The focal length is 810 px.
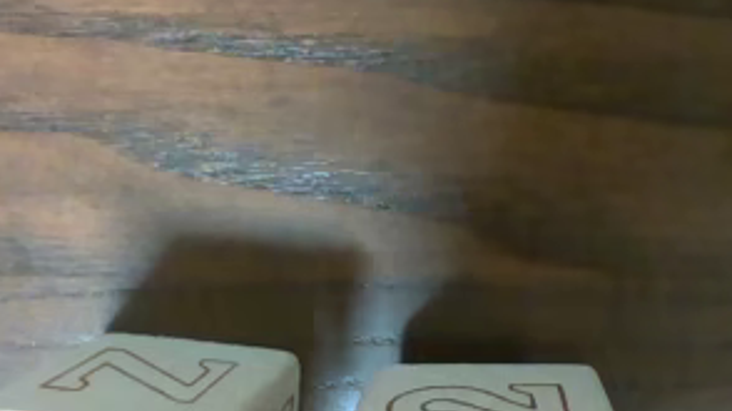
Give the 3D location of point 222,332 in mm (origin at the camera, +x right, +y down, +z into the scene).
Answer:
(-20, 18, 117)

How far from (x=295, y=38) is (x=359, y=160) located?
0.060 ft

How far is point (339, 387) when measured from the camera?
0.12 metres

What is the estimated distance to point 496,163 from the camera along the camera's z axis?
107 mm

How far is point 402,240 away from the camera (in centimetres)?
11.1

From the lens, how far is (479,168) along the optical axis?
0.352 feet

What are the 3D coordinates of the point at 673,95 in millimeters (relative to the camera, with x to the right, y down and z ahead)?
(40, -14, 101)

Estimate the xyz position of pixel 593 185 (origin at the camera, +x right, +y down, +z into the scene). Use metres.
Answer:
(0.030, -0.003, 0.104)

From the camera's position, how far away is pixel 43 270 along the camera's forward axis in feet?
0.40

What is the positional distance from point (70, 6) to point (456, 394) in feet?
0.24

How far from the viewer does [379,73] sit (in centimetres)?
10.9

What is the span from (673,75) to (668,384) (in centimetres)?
4.2

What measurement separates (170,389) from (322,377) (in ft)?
0.08

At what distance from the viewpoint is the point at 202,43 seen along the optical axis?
11.3 cm

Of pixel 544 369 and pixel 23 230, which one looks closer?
pixel 544 369

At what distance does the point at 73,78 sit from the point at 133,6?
13mm

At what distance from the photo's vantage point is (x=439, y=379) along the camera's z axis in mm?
99

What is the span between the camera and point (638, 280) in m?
0.10
